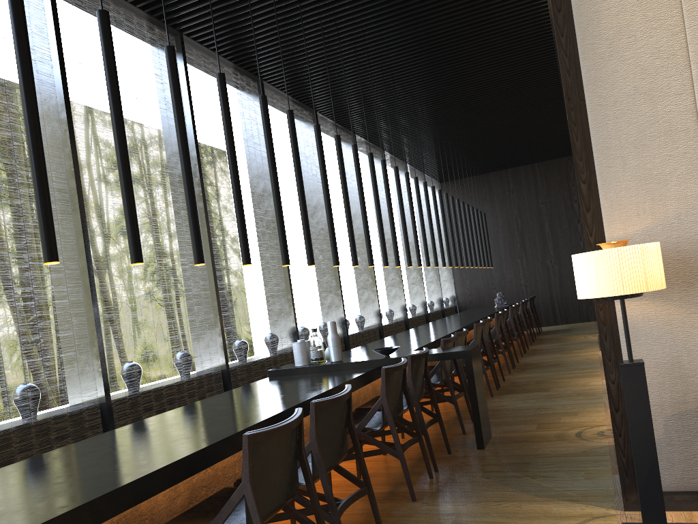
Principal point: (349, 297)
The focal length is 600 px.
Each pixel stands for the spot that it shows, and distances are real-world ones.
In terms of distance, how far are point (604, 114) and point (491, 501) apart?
7.17ft

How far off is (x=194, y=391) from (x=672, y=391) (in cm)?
370

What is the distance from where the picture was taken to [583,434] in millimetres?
4606

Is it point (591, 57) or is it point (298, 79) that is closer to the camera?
point (591, 57)

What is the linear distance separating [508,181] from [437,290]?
339cm

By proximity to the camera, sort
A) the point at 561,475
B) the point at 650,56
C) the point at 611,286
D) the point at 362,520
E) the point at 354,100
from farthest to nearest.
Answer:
1. the point at 354,100
2. the point at 561,475
3. the point at 362,520
4. the point at 650,56
5. the point at 611,286

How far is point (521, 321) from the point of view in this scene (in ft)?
37.0

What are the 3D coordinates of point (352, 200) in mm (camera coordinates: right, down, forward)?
(48, -1513, 9434)

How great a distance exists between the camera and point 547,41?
7.03m

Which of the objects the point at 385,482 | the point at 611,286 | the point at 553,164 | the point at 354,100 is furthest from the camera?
the point at 553,164

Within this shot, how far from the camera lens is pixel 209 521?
2.40 meters

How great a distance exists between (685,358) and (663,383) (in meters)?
0.16

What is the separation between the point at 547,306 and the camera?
14.5 meters

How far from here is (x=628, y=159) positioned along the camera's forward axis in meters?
3.01

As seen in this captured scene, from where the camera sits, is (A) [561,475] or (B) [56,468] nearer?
(B) [56,468]

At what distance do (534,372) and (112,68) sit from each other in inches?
253

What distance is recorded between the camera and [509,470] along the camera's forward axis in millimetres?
3984

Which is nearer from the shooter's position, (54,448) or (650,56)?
(650,56)

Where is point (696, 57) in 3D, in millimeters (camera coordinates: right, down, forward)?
(1658, -1145, 2881)

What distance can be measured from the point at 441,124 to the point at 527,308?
4244 millimetres

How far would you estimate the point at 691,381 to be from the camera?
295cm

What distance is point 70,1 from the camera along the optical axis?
14.7 feet

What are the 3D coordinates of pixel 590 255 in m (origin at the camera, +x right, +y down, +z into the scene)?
(1.07, -0.19, 2.68)
